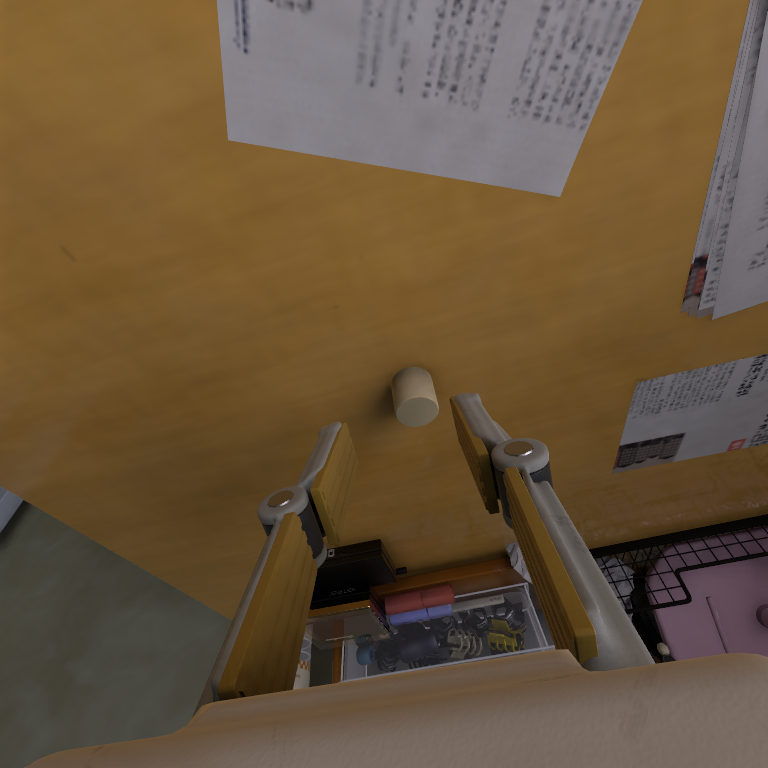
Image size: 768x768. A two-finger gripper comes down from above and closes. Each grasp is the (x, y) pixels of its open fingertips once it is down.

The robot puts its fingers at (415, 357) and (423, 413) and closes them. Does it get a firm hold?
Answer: Yes

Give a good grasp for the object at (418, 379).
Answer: [[375, 395], [450, 381]]

